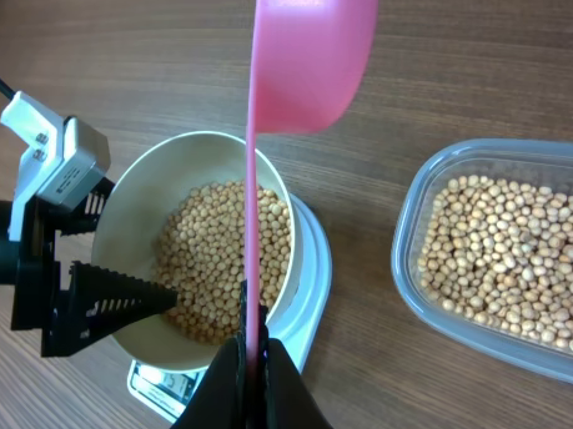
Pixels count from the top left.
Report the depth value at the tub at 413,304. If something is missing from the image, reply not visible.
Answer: Around 239 millimetres
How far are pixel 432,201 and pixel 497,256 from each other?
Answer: Around 55 millimetres
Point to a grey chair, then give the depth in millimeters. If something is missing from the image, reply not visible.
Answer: not visible
